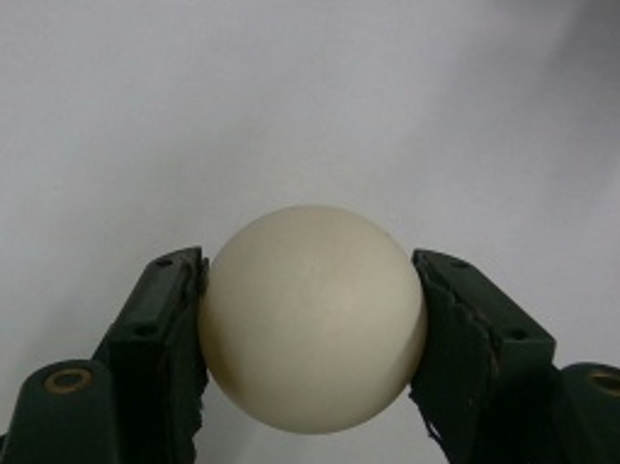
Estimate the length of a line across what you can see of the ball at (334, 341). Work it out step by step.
Actual size ≈ 3.4 cm
Opposite edges: (232, 239), (393, 400)
Size in the image = √((393 - 232)² + (400 - 239)²) = 228 px
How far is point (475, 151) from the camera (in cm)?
20.4
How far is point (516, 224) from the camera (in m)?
0.196
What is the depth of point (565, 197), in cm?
20.0
